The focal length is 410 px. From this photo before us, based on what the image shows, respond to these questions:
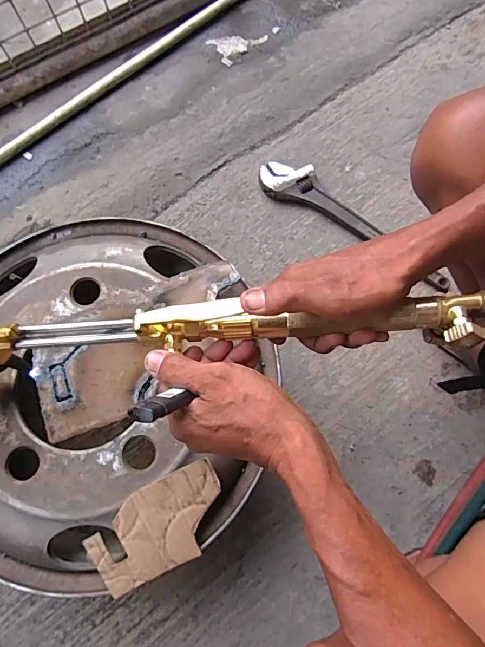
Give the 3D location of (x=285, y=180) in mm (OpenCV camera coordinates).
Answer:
(77, -256, 734)

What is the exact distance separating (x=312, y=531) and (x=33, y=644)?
54.5 cm

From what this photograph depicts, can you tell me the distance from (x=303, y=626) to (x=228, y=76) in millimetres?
961

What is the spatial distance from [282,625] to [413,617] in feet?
1.366

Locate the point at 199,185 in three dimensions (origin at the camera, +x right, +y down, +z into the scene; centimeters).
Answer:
(-8.0, -25.5, 76.4)

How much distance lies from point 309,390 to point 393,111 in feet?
1.917

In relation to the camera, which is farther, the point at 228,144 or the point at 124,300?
the point at 228,144

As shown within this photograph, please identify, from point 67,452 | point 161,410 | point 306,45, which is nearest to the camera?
point 161,410

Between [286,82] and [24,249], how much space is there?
59.4 cm

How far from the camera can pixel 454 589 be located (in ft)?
1.106

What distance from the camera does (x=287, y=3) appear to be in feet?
2.924

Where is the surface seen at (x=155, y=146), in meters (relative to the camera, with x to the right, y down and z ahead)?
(-0.160, -0.327, 0.763)

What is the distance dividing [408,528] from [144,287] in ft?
1.676

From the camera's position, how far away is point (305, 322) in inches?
13.03

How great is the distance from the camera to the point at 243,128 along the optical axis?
31.02 inches

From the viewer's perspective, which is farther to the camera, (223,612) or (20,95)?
(20,95)

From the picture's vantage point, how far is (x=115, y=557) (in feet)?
1.368

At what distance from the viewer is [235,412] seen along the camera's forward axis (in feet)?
0.933

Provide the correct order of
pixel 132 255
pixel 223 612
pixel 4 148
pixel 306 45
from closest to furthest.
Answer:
pixel 132 255 < pixel 223 612 < pixel 4 148 < pixel 306 45

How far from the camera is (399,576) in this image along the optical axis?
0.826ft

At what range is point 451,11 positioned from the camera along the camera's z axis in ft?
2.940

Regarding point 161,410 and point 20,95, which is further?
point 20,95

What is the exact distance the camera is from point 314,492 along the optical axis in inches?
10.40
